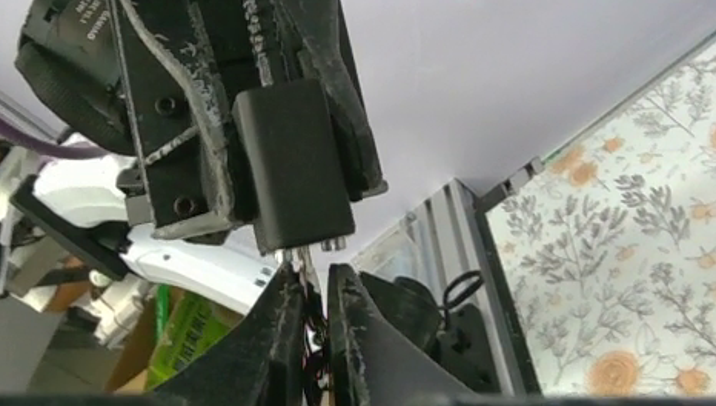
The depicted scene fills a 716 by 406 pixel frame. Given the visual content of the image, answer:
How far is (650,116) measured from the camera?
2.029 ft

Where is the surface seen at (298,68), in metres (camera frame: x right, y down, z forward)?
(-0.014, -0.032, 0.156)

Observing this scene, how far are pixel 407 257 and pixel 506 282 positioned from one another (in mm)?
162

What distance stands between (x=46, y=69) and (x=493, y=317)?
0.43 meters

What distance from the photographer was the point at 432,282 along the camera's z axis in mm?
706

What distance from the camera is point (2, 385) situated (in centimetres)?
224.0

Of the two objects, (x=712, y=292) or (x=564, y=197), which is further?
(x=564, y=197)

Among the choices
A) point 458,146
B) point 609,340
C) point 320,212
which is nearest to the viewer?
point 320,212

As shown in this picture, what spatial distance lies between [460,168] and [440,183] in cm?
3.1

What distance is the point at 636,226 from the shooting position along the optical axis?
548 millimetres

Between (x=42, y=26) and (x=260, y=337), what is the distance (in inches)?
8.87

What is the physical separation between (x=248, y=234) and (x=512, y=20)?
0.37 metres

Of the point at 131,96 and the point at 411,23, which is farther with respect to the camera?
the point at 411,23

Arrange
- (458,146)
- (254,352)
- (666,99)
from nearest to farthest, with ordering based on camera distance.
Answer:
(254,352)
(666,99)
(458,146)

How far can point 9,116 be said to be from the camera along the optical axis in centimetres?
72.9

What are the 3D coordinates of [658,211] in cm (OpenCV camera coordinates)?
(23.9, 0.7, 54.3)

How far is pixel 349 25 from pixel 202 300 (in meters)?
0.44

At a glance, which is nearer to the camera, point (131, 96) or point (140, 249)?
point (131, 96)

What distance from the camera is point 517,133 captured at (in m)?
0.77

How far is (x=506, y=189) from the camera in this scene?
753mm

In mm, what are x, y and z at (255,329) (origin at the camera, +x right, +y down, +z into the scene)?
(-16, 19, 101)

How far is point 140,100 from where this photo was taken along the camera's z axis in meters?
0.19

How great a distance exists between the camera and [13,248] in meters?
0.68
